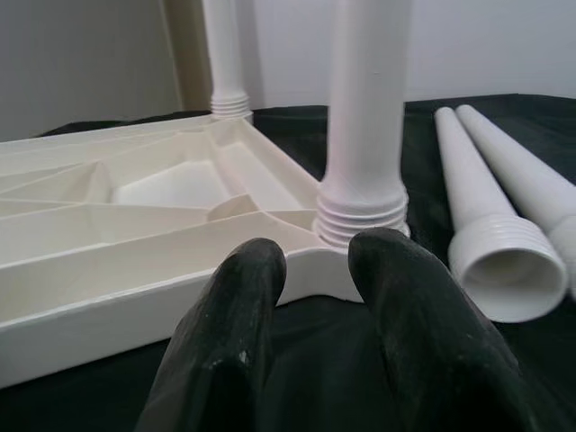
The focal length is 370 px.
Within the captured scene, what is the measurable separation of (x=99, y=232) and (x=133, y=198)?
7.1cm

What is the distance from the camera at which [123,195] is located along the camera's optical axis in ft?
1.06

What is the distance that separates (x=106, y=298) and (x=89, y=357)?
32mm

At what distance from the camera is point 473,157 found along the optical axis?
11.01 inches

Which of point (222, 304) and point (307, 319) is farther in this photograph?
point (307, 319)

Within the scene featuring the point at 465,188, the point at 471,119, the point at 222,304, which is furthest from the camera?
the point at 471,119

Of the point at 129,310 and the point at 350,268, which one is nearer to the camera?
the point at 350,268

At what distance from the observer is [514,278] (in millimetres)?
173

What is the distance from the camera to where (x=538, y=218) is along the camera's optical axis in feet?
0.67

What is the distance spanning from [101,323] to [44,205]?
0.15 m

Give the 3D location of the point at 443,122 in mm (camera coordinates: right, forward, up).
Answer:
(169, 395, 95)

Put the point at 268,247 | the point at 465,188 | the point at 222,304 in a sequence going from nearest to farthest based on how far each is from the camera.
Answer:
the point at 222,304 < the point at 268,247 < the point at 465,188

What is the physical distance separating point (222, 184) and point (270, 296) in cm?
26.3

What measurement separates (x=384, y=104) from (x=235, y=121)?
27.4cm

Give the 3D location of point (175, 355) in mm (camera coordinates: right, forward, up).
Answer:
(-19, 61, -25)

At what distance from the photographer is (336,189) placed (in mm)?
191

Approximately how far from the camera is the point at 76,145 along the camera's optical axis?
37.8cm

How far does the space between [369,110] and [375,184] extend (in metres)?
0.04

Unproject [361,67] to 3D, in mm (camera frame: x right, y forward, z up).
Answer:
(32, 161, 63)

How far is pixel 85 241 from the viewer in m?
0.25

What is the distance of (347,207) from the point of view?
187 millimetres

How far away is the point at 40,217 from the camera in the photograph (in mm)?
246

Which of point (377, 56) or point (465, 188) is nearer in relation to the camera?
point (377, 56)
